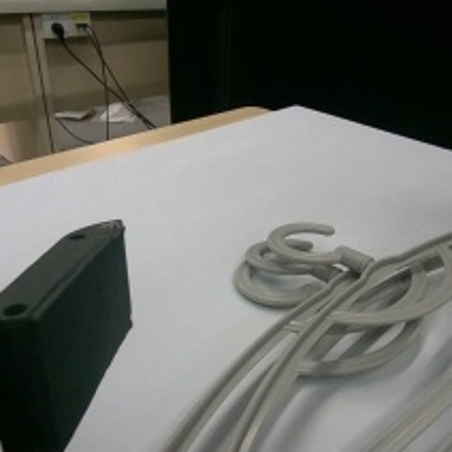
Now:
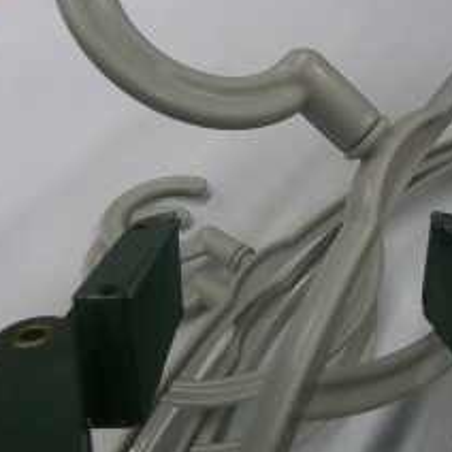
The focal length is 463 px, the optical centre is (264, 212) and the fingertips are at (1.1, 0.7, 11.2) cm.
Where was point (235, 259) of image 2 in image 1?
[364, 262]
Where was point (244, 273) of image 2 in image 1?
[369, 270]
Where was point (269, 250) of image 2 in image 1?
[384, 261]
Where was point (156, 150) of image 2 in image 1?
[293, 211]
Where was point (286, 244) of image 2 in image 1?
[396, 259]
